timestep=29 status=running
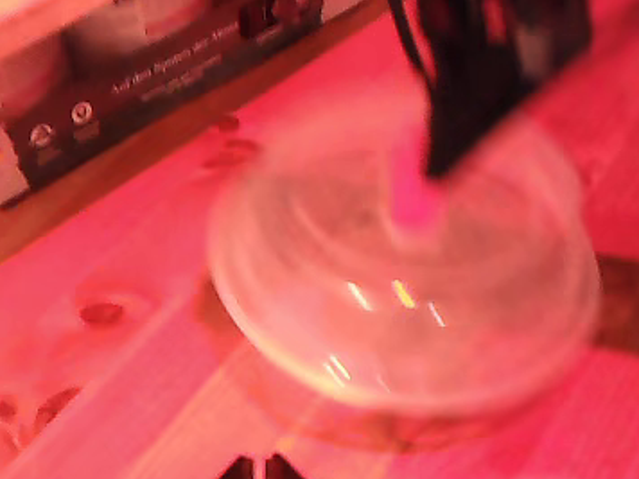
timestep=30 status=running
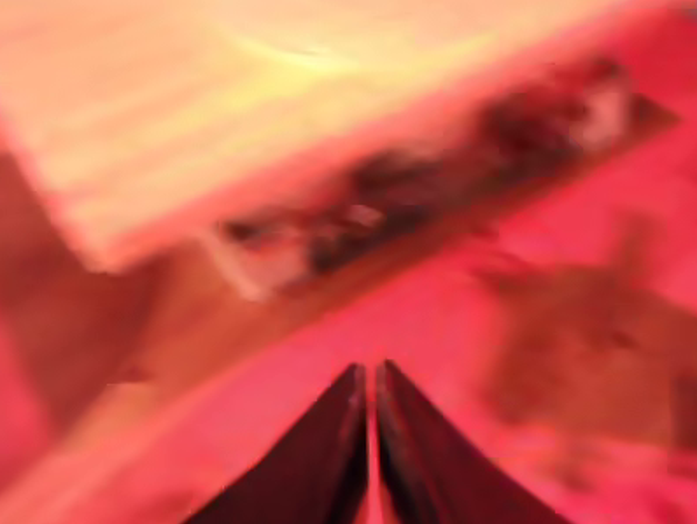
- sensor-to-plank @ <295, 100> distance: 41.6 centimeters.
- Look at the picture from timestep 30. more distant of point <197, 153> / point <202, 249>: Point <202, 249>.
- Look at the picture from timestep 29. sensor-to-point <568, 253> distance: 43.9 centimeters.
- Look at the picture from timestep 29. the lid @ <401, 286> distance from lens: 42.9 centimeters.
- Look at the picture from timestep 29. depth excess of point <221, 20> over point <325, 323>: 8.2 centimeters.
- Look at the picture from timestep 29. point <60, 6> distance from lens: 36.4 centimeters.
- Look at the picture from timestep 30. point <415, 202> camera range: 52.3 centimeters.
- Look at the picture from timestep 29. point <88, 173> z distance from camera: 48.3 centimeters.
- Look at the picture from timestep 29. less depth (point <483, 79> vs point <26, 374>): Point <483, 79>.
